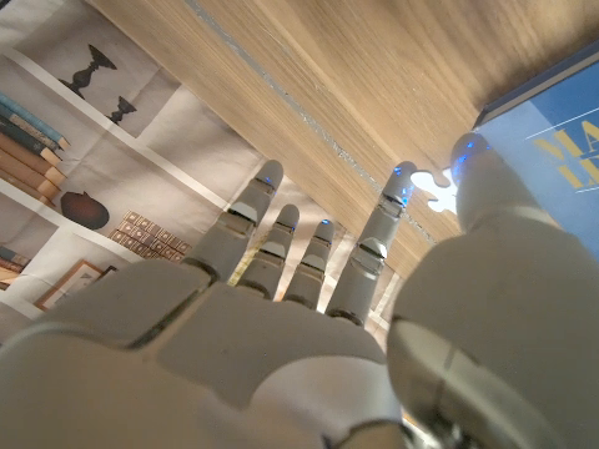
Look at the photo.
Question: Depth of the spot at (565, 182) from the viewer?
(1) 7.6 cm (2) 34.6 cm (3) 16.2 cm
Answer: (3)

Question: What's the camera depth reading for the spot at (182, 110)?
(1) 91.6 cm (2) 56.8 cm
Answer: (2)

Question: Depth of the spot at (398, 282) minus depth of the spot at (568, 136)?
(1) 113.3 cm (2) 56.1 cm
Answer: (2)

